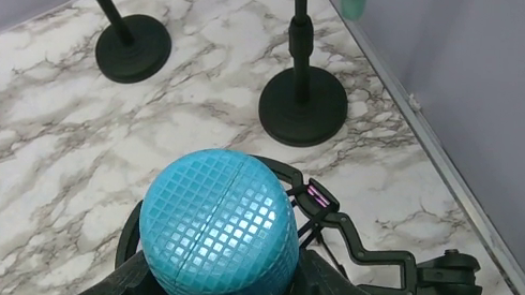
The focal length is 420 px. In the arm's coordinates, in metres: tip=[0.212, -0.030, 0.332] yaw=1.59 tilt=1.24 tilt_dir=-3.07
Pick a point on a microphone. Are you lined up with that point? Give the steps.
Microphone: at (222, 290)
Spot straight below the gripper: (228, 259)
Gap right in the picture ≈ 0.007 m
Gap up in the picture ≈ -0.018 m
Picture right, in the arm's axes = (cos(yaw), sin(yaw)) = (cos(1.59), sin(1.59)) = (-0.019, 1.000)
Picture up, in the arm's axes = (-sin(yaw), cos(yaw)) = (-1.000, -0.019)
Move = gap right * picture right + gap up * picture up = 0.007 * (-0.019, 1.000) + (-0.018) * (-1.000, -0.019) = (0.018, 0.007) m
New position = tip + move = (0.212, -0.030) + (0.018, 0.007) = (0.230, -0.023) m
Length of the move = sqrt(0.018^2 + 0.007^2) = 0.019 m
Lined up (within 0.02 m)? 0.019 < 0.02, so yes
